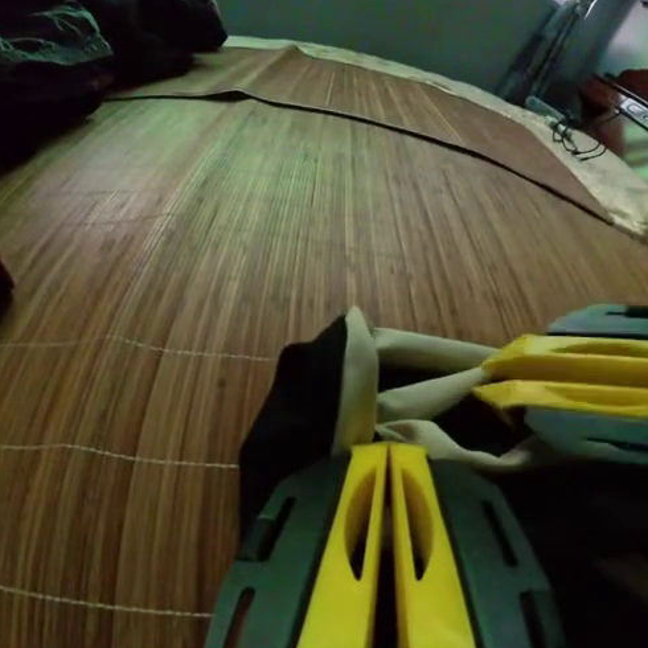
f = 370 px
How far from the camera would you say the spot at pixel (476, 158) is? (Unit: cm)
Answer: 74.5cm
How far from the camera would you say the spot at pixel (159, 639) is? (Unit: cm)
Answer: 13.4cm
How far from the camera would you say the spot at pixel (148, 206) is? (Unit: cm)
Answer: 39.1cm
